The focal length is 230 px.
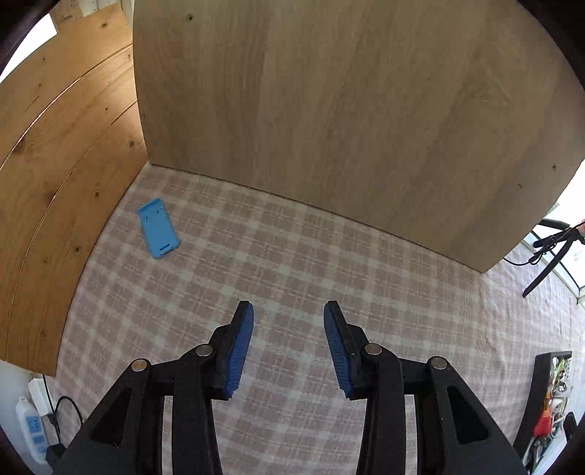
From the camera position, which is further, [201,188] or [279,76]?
[201,188]

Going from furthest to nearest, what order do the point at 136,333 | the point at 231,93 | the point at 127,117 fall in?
the point at 127,117, the point at 136,333, the point at 231,93

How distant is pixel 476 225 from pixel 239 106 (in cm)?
26.5

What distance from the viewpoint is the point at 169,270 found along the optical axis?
0.689ft

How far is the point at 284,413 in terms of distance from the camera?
0.548 feet

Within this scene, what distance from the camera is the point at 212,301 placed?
20.4 centimetres

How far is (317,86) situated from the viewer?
13.0 cm

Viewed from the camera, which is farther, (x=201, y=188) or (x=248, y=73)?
(x=201, y=188)

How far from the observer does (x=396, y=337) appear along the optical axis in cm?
20.5

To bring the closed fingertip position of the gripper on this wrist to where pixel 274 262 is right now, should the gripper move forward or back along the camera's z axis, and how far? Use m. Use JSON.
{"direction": "forward", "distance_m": 0.095}

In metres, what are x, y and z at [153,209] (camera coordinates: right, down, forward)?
(-0.166, -0.047, 0.237)

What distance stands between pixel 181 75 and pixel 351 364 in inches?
9.64

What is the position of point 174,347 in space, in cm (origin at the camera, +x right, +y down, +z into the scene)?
(-11.0, 9.6, 18.1)

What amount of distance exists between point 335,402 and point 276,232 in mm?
186

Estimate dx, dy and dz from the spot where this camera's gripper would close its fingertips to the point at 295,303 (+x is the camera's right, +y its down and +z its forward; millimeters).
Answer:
(6, 19, 81)

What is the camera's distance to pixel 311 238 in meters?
0.240

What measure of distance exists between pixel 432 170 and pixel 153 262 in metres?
0.286

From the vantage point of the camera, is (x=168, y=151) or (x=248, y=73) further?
(x=168, y=151)

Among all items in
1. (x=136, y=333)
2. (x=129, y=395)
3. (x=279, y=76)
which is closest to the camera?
(x=129, y=395)

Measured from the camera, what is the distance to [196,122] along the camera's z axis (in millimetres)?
194

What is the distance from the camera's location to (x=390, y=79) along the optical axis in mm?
104

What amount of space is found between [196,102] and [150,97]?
68 millimetres

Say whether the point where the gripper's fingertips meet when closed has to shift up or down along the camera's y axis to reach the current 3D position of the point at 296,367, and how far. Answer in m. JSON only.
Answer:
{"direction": "down", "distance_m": 0.076}

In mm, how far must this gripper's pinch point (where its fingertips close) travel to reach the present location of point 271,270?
94

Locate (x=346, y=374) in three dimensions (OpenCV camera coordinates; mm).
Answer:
(21, 46, 70)

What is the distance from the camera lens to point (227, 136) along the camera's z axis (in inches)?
7.93

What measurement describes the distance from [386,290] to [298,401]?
0.146 metres
